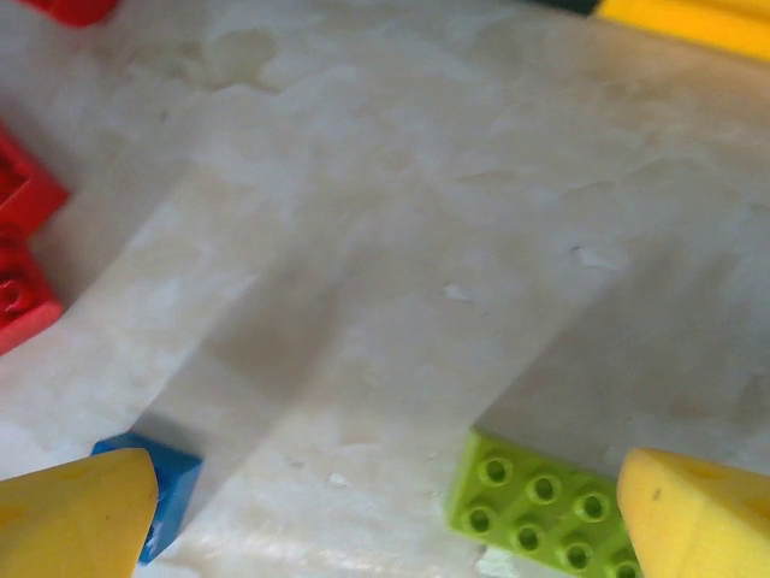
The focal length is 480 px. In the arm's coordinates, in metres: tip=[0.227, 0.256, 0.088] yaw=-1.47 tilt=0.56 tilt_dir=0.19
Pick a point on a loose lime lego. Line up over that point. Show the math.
Loose lime lego: at (535, 509)
Spot straight below the gripper: (399, 414)
Error right in the image ≈ 0.045 m
Error up in the image ≈ -0.027 m
Image right, in the arm's axes = (cos(yaw), sin(yaw)) = (cos(-1.47), sin(-1.47)) = (0.101, -0.995)
Image up, in the arm's axes = (-sin(yaw), cos(yaw)) = (0.995, 0.101)
Move = error right × image right + error up × image up = 0.045 × (0.101, -0.995) + (-0.027) × (0.995, 0.101) = (-0.022, -0.048) m
New position = tip + move = (0.227, 0.256) + (-0.022, -0.048) = (0.205, 0.208) m
Distance to move = √((-0.022)² + (-0.048)²) = 0.053 m
Already lined up (within 0.02 m)? 0.053 ≥ 0.02, so no
